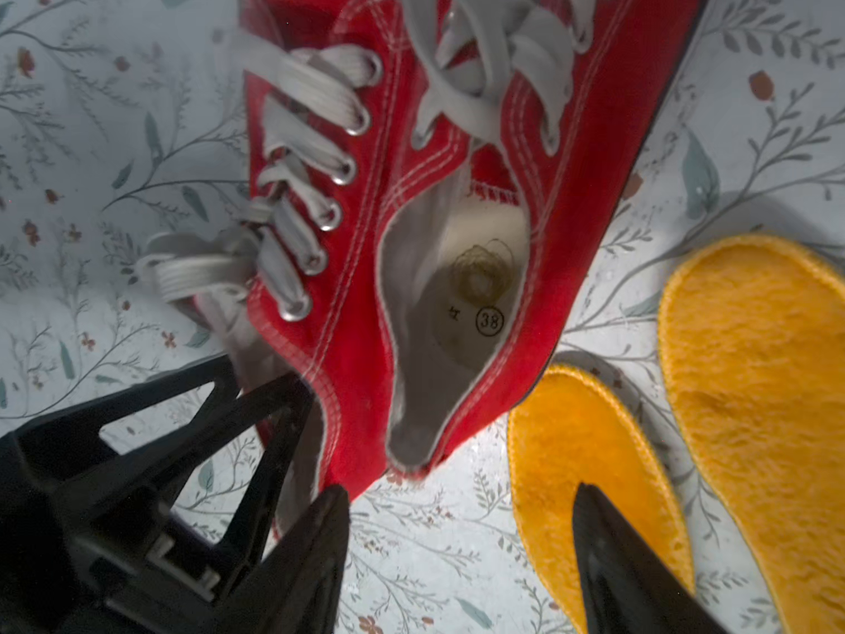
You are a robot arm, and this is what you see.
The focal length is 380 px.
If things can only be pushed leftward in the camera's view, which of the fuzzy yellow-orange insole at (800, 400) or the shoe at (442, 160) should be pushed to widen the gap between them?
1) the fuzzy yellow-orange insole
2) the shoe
2) the shoe

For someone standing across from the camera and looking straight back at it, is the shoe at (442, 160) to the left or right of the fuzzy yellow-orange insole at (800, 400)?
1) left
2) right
2) right

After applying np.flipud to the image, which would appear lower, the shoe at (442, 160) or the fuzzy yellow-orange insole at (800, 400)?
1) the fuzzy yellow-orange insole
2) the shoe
2) the shoe

